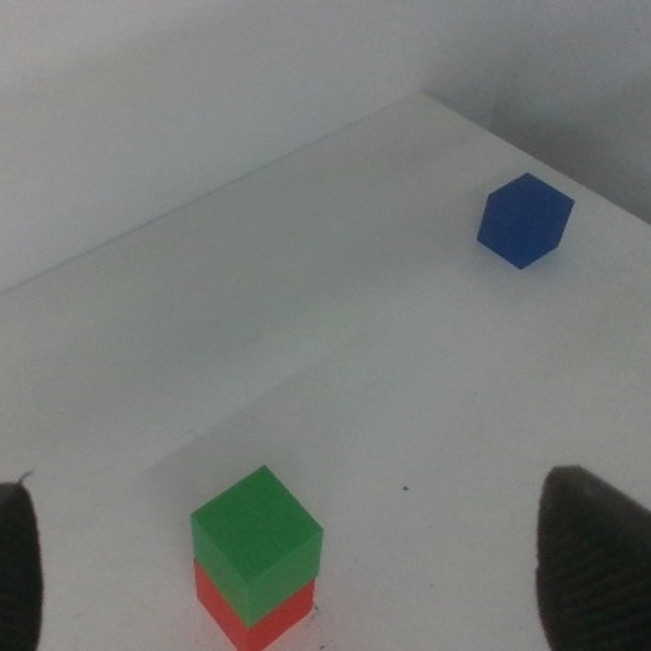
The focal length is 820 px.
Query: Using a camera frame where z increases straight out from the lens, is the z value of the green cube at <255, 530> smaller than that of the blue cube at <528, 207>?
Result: Yes
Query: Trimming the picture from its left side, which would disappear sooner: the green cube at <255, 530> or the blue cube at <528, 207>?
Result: The green cube
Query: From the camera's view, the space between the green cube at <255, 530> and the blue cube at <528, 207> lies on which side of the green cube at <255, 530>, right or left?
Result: Right
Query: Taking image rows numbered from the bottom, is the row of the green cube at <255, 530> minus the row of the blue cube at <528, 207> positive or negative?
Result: Negative
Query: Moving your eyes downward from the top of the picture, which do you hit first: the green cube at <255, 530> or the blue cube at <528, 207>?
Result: The blue cube
